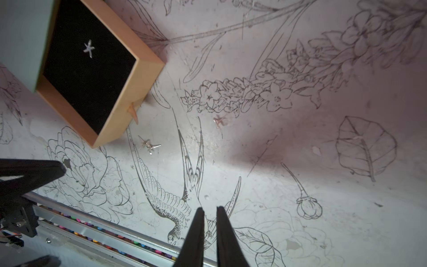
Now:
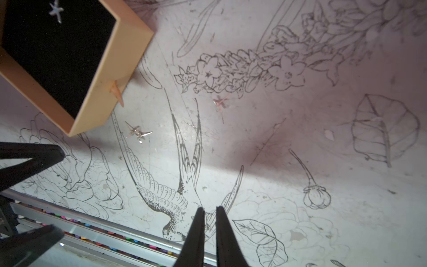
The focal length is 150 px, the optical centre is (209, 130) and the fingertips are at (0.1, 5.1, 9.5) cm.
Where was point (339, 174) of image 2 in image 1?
[328, 186]
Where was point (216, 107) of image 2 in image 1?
[216, 124]
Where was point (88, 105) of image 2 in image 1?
[109, 123]
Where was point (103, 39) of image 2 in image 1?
[125, 72]
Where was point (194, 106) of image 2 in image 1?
[197, 123]
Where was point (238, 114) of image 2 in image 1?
[235, 131]
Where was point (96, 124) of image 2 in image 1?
[114, 138]
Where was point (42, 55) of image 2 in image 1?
[75, 82]
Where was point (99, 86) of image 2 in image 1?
[119, 108]
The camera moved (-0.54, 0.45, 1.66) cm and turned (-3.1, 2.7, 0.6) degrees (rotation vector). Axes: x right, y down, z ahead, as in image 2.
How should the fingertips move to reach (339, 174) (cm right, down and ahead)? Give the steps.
In image 1: (328, 186)
Lens distortion: small
With the camera's turn undone = (328, 186) rotated by (3.1, -2.7, -0.6) degrees = (315, 174)
Shift in x = 315 - 339 = -24 px
Pixels from centre = 315 - 209 = 106 px
Depth = (focal length * move right - pixels from centre * move ahead) / shift = (150 * (-0.54) - 106 * 1.66) / (-24) = (-81 - 175.96) / (-24) = -256.96 / (-24) = 10.7 cm
Right of the camera ≈ 9.2 cm
Down from the camera ≈ 2.9 cm
Offset = (right, down, depth) - fingertips = (9.2, 2.9, 10.7) - (0.1, 5.1, 9.5) = (9.1, -2.2, 1.2) cm
Is that point where the fingertips would close? no
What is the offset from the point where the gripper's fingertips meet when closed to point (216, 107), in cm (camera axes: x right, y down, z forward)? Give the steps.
In image 1: (216, 124)
Lens distortion: small
With the camera's turn undone = (216, 124) rotated by (3.1, -2.7, -0.6) degrees = (209, 116)
Shift in y = 116 - 107 = 9 px, too small to triangulate
Depth ≈ 11.3 cm
Right of the camera = (x - centre x) * depth / focal length = (216 - 209) * 11.3 / 150 = 0.5 cm
Down from the camera = (y - centre y) * depth / focal length = (107 - 130) * 11.3 / 150 = -1.7 cm
Offset = (right, down, depth) - fingertips = (0.5, -1.7, 11.3) - (0.1, 5.1, 9.5) = (0.4, -6.8, 1.8) cm
Is that point where the fingertips would close? no
